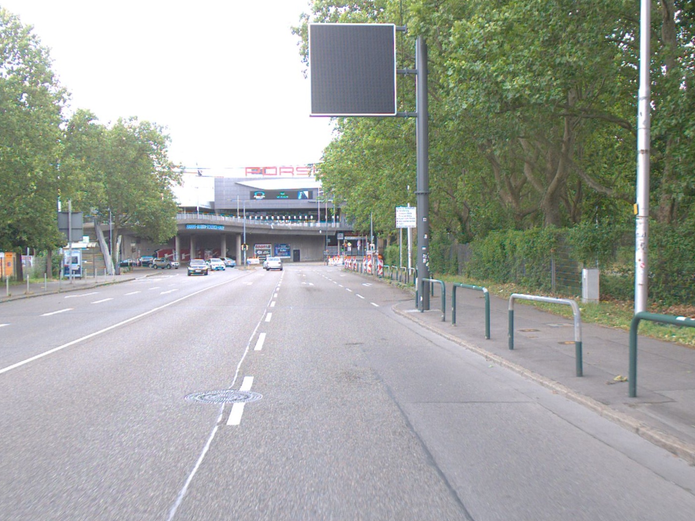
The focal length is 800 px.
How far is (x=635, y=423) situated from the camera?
7.27 meters

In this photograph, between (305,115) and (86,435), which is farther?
(305,115)

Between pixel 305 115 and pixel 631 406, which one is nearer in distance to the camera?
pixel 631 406

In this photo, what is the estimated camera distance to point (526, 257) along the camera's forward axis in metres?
30.3

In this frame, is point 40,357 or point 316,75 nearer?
point 40,357

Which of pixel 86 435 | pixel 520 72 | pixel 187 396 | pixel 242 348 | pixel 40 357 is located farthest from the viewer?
pixel 520 72

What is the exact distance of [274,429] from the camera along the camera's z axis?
7.24 m

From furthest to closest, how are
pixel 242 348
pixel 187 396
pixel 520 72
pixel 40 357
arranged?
pixel 520 72 → pixel 242 348 → pixel 40 357 → pixel 187 396

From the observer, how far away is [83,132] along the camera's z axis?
76801 millimetres

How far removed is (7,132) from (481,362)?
3575 centimetres

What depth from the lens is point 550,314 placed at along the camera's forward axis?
19.5m

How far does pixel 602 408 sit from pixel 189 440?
4083 millimetres

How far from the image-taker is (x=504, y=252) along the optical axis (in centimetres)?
3519

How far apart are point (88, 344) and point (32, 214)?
37629 mm

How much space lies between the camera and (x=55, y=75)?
147 feet

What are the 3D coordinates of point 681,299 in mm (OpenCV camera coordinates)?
(9076, 1015, 21620)

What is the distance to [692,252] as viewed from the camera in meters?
19.8

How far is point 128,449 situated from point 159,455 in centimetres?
37

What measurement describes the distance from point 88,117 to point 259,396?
7268cm

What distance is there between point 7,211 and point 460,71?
30814 mm

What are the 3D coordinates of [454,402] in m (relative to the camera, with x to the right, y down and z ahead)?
(1.17, 1.47, 8.69)

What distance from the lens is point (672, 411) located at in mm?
7681

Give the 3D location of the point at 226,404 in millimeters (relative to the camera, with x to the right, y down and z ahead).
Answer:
(-1276, 1445, 8380)
